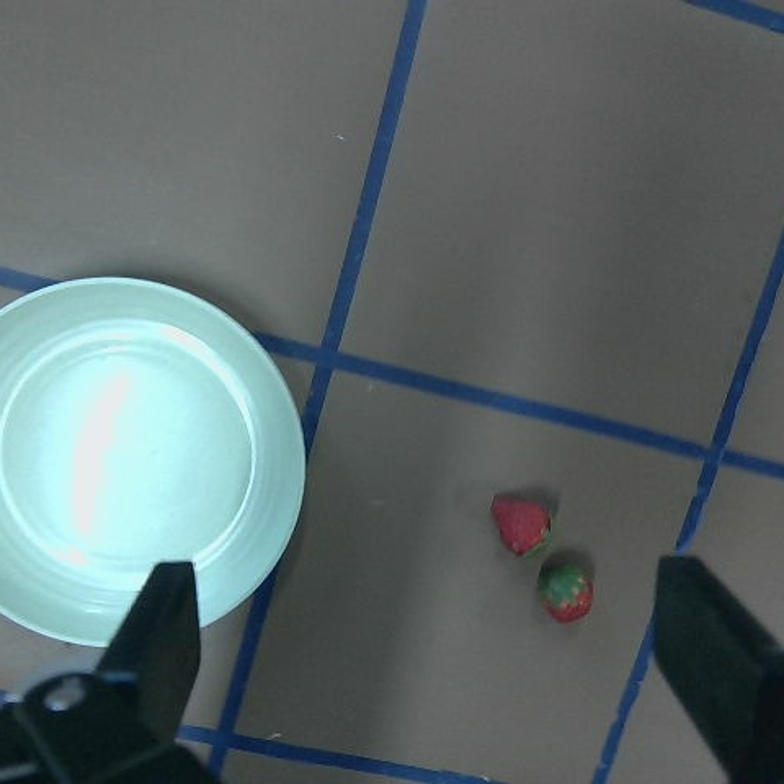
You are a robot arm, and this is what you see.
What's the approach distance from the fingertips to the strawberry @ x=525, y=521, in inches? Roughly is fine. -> 10in
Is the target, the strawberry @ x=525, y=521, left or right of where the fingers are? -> right
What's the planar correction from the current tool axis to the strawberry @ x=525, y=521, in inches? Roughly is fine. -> right by 3in; down by 4in
